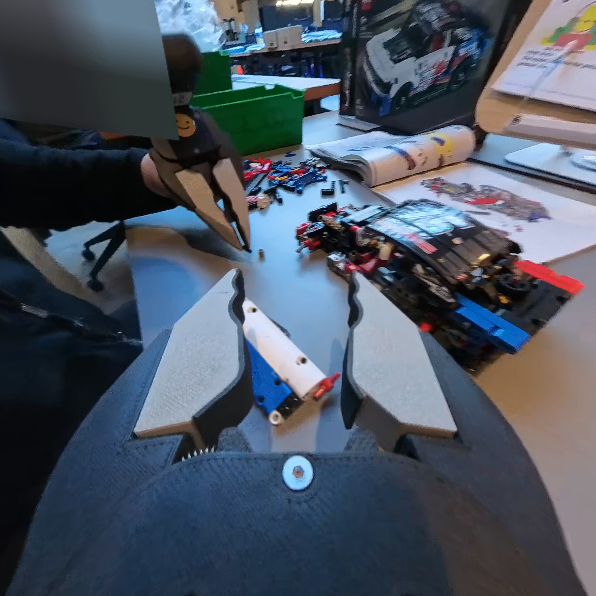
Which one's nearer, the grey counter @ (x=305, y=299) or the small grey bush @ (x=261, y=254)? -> That would be the grey counter.
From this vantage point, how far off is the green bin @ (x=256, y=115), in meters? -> It's about 0.548 meters away.
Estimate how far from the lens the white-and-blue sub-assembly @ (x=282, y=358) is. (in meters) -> The depth is 0.190 meters.
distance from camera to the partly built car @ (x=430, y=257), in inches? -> Looks like 7.3 inches.
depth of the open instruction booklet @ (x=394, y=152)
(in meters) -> 0.403 meters or so.
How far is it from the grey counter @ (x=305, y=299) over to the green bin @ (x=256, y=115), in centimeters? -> They're about 50.1 centimeters apart.
